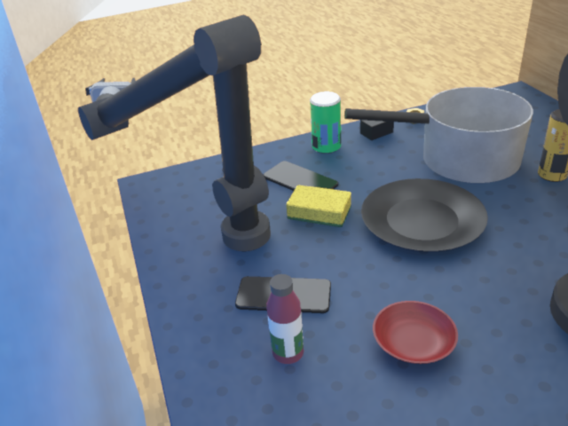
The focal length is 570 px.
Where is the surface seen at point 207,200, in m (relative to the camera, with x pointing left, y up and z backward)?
(0.158, 0.027, -1.176)

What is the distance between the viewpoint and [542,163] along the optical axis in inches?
44.80

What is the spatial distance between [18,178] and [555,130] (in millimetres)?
922

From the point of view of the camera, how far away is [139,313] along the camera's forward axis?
2023 millimetres

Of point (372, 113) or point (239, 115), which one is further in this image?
point (372, 113)

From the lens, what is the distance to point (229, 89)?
2.794 feet

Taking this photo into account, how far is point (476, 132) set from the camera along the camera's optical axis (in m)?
1.093

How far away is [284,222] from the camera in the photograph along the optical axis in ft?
3.601

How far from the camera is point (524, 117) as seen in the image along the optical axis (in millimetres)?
1188

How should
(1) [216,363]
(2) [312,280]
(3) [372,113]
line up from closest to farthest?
(1) [216,363] → (2) [312,280] → (3) [372,113]

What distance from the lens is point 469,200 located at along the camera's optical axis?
1.087 metres

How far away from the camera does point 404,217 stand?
42.39 inches

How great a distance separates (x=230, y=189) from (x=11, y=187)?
0.368 metres

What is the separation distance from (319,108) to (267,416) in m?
0.684

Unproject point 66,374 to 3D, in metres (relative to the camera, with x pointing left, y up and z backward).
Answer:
(0.279, -0.207, -0.723)

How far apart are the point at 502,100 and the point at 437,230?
1.232 feet

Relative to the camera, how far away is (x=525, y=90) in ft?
4.824

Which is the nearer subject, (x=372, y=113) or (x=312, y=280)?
(x=312, y=280)

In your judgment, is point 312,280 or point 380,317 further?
point 312,280

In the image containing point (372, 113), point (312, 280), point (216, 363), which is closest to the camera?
point (216, 363)

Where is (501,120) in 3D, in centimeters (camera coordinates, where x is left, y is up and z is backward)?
(-46.4, 19.8, -125.1)

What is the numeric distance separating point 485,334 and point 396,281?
0.159 m

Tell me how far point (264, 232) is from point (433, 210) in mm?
323
